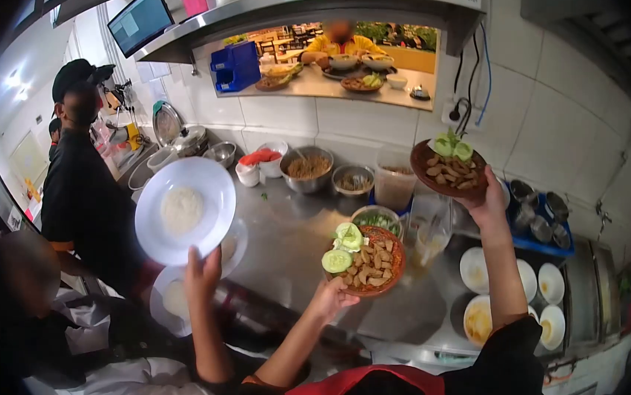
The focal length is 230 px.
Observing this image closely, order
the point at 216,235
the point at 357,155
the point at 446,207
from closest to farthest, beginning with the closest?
the point at 216,235 → the point at 446,207 → the point at 357,155

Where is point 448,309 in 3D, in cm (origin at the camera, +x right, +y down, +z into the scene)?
(38.6, 33.0, 52.8)

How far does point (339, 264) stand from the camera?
43.9 cm

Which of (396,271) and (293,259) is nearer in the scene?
(396,271)

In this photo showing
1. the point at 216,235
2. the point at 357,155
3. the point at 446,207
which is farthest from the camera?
the point at 357,155

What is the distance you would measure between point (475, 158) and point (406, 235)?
0.39 metres

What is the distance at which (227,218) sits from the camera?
387 mm

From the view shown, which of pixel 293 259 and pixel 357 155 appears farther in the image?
pixel 357 155

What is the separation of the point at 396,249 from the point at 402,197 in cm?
36.9

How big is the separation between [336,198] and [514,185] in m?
0.74

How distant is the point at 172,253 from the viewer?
361 millimetres

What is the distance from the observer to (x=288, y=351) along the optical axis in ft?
1.13

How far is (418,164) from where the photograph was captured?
1.300 ft

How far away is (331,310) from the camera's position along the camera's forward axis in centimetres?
38.4

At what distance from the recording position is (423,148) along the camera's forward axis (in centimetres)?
42.9

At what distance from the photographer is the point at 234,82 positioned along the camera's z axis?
95.8 centimetres

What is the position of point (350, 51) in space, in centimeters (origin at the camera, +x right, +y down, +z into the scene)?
(21.4, -93.2, 123.4)

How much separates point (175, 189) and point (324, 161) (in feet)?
2.12

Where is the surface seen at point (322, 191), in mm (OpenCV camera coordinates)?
(27, -22, 925)

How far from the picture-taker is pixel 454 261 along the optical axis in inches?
25.97

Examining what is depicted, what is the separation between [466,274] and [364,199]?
0.50 meters

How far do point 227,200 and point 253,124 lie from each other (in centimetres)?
76.8
